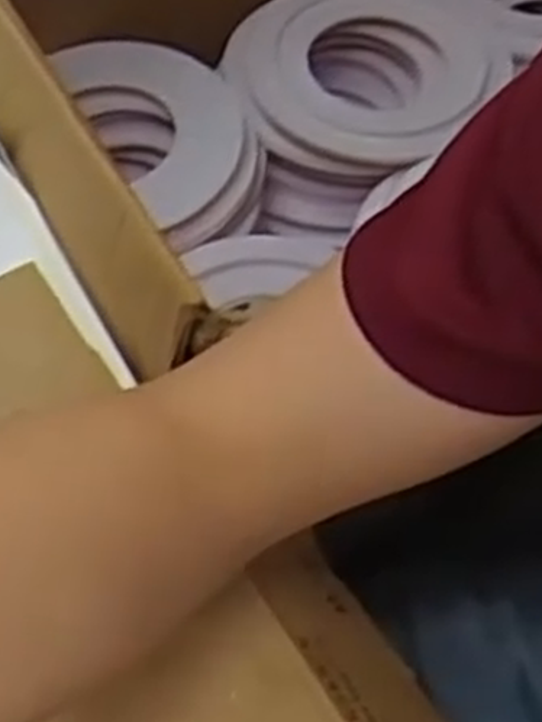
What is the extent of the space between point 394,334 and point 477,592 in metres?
0.306

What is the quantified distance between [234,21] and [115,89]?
13.3 centimetres

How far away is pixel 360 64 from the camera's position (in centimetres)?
95.3

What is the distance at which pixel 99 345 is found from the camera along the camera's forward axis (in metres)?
0.505

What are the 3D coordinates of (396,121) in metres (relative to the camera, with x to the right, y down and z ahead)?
(0.088, -0.171, 0.833)

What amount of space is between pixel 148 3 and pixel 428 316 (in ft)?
1.965

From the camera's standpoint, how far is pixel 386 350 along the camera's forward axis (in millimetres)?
347

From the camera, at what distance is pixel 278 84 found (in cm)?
86.2

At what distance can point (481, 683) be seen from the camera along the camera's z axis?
22.23 inches

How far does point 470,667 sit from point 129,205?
282mm

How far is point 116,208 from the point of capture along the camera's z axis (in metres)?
0.476

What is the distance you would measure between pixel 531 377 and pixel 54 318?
24.1 centimetres

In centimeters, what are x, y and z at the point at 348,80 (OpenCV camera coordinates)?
(6.3, -23.3, 96.6)

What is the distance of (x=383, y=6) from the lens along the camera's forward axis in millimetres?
899

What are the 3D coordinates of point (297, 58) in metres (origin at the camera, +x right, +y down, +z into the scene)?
(0.019, -0.228, 0.871)

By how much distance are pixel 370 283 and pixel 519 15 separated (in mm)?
644

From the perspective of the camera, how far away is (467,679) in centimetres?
56.9

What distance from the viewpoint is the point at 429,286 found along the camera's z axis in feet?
1.102
